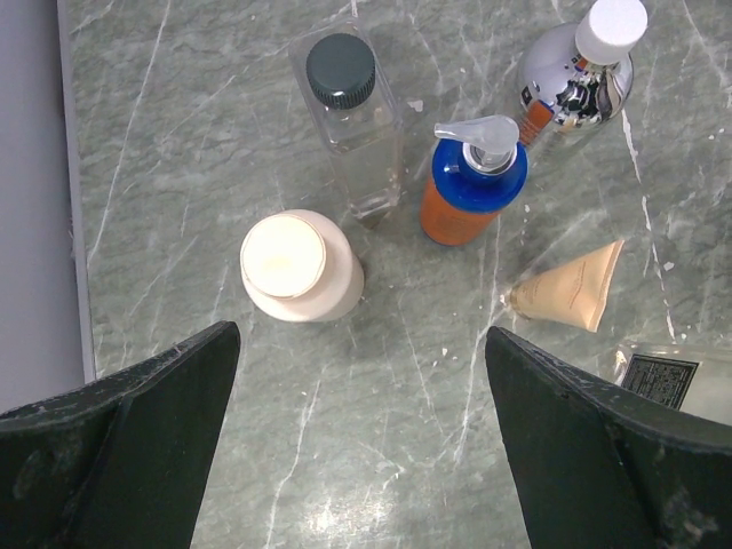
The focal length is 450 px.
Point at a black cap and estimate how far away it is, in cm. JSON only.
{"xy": [341, 63], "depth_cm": 22.4}
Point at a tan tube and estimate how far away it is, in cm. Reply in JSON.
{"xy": [567, 294], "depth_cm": 27.5}
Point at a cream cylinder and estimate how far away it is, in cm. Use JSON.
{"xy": [301, 268], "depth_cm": 24.0}
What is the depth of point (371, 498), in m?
0.375
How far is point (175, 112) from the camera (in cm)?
41.9
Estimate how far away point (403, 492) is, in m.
0.374
